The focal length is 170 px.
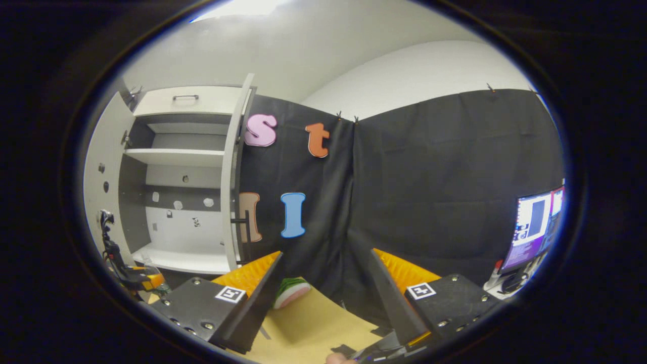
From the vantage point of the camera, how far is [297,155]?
0.999m

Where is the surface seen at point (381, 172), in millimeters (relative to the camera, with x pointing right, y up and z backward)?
(386, 98, -1007)

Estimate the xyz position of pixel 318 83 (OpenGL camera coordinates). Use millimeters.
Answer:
(-62, 1762, -2003)

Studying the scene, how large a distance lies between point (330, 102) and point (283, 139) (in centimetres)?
133.4

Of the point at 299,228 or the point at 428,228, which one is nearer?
the point at 428,228

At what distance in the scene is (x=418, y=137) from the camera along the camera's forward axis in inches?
31.94

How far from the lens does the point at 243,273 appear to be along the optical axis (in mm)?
96

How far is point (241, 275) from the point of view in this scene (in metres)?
0.093

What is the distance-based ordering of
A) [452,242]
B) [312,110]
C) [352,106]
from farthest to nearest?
[352,106] → [312,110] → [452,242]

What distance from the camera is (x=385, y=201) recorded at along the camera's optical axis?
94.9cm

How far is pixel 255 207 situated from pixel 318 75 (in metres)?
2.157

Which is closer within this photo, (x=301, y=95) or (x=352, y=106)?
(x=352, y=106)

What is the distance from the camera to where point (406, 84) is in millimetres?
1062

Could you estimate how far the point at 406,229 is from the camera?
0.807 metres

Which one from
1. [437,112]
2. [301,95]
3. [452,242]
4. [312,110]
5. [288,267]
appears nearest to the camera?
[452,242]

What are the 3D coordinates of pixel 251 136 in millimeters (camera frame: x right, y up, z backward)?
(-409, 318, -830)

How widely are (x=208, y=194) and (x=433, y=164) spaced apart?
3.837 feet

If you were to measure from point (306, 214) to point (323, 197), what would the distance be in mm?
174

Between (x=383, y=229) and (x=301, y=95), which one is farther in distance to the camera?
(x=301, y=95)

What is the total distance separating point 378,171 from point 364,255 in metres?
0.664

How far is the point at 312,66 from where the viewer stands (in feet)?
5.226

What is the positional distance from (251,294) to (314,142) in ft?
3.514

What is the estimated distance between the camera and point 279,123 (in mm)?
944
